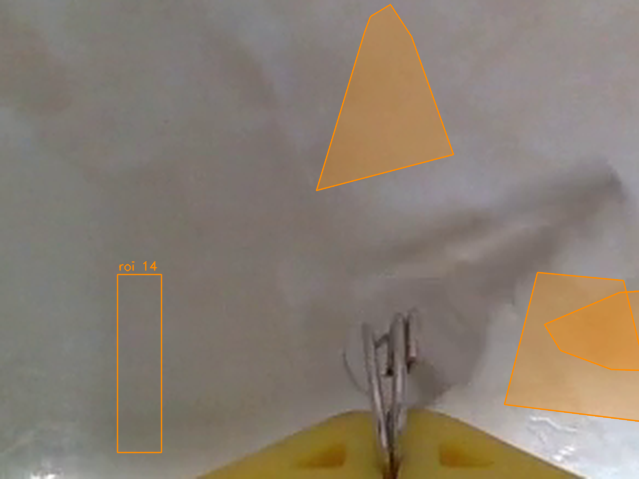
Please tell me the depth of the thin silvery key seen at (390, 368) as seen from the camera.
10.9 cm
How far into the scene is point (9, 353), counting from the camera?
10.8 cm
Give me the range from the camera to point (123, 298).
10.6 cm
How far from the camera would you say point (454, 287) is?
10.7 cm
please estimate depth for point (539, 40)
10.0 cm
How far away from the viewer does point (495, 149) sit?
10.3 cm
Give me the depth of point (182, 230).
10.4 cm
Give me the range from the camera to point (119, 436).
11.0 cm
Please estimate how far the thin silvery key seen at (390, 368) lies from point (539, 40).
4.4 cm
